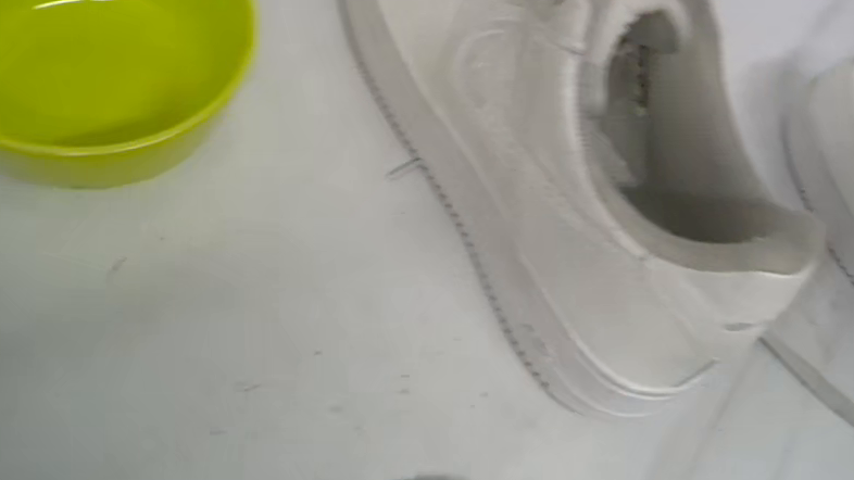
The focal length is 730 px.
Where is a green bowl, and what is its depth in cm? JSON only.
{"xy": [65, 14], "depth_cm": 28.3}
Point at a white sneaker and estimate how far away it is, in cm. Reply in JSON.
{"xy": [536, 46], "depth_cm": 25.1}
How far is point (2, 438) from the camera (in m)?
0.220
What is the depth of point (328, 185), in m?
0.302
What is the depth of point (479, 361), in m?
0.286
